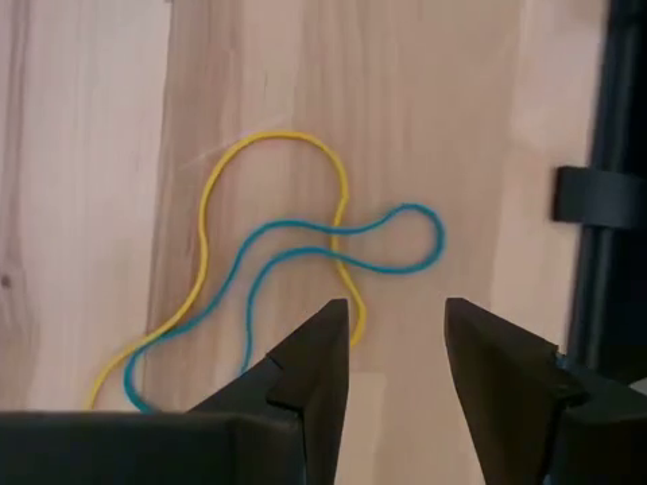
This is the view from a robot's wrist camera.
claw alignment to the black frame rail @ (x=593, y=201) (cm; count right and up as positive) = +9.7, +0.8
the black frame rail @ (x=593, y=201) distance from lens (cm) = 19.4
